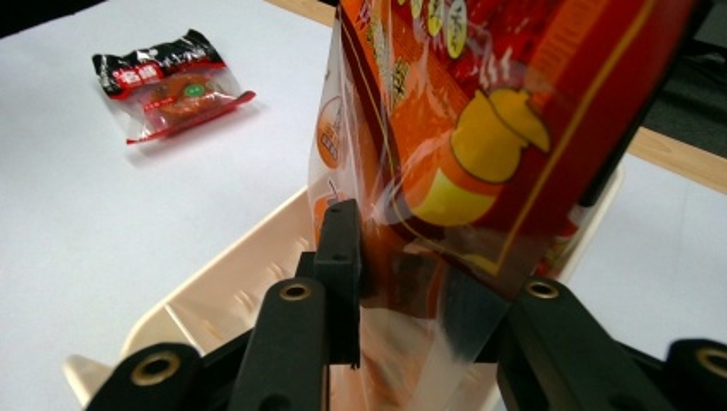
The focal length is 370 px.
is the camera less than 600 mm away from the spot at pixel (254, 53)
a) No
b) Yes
b)

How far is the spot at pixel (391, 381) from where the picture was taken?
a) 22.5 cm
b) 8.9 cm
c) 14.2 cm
b)

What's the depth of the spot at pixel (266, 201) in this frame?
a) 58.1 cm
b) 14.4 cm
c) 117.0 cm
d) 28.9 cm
d)

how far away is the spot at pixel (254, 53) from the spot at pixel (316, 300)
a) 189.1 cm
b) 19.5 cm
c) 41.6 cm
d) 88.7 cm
c)

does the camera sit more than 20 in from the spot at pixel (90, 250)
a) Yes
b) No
b)

